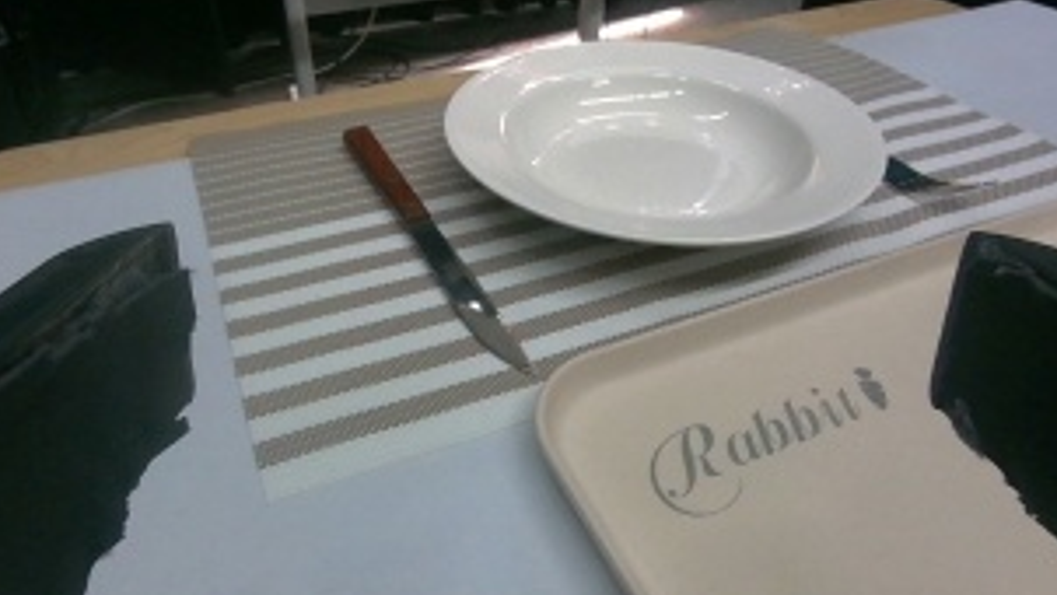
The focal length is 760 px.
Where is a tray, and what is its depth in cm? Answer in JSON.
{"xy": [838, 533], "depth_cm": 22.8}
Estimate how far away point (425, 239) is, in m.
0.350
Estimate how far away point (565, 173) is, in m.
0.393
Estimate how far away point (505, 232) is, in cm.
36.2
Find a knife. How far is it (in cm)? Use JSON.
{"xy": [470, 306], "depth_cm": 31.6}
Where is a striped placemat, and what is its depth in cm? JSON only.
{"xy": [369, 379], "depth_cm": 28.4}
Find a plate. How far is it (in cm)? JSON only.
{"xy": [666, 145], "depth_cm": 41.9}
